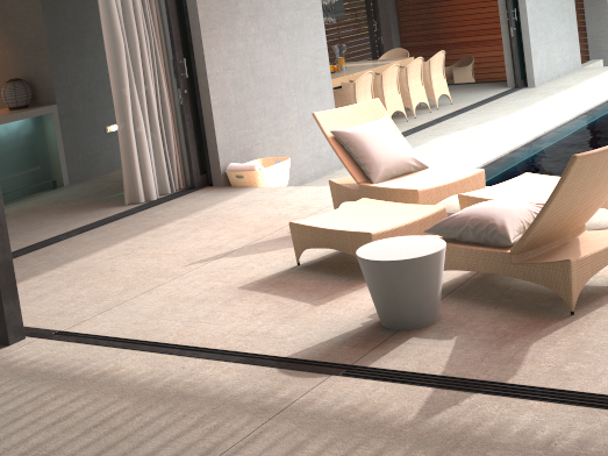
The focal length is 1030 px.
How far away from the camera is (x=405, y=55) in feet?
55.9

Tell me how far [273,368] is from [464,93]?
40.9ft

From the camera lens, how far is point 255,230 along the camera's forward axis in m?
8.04

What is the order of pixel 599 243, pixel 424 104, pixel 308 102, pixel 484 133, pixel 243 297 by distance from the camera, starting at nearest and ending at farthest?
pixel 599 243, pixel 243 297, pixel 308 102, pixel 484 133, pixel 424 104

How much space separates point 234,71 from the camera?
399 inches

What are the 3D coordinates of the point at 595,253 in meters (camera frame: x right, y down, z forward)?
(1.49, 0.12, 5.36)

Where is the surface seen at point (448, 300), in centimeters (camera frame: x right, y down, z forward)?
(79, 39, 579)

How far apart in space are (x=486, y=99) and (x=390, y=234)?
32.4 feet

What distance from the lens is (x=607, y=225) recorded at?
6.87 meters

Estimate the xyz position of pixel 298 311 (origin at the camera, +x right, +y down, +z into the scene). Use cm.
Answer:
(-3, 47, 596)

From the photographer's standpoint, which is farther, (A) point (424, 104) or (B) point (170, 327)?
(A) point (424, 104)

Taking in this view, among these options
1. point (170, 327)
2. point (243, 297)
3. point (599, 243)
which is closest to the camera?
point (599, 243)

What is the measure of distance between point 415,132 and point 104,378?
29.7ft

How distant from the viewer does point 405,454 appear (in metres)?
4.04

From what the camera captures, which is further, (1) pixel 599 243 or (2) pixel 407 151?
(2) pixel 407 151

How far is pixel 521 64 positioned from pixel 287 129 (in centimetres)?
712

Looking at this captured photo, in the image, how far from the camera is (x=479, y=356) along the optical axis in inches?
195

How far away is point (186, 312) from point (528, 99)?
10.3 meters

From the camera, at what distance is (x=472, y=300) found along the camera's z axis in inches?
226

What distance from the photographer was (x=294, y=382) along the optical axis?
488 centimetres

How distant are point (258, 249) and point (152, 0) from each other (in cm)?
340

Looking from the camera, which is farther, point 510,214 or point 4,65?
point 4,65

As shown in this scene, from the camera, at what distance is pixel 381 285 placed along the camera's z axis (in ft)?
17.6
